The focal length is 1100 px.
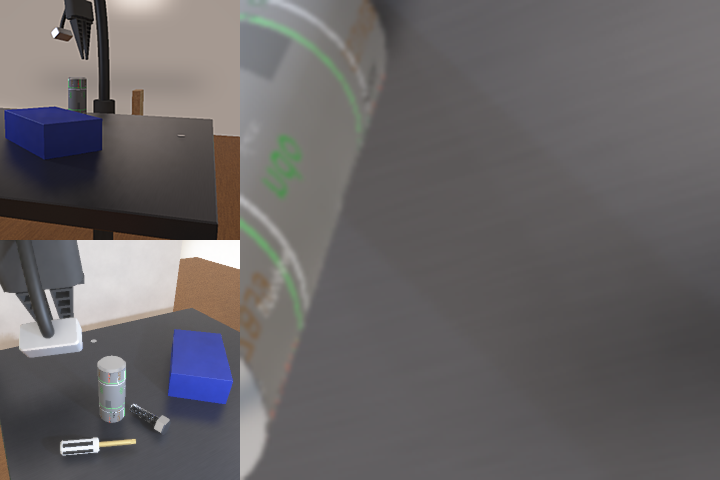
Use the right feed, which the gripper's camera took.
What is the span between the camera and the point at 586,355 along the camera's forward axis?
334mm

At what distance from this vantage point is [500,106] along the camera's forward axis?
0.935 ft

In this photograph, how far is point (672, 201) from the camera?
0.978ft

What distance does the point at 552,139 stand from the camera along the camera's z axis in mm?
290
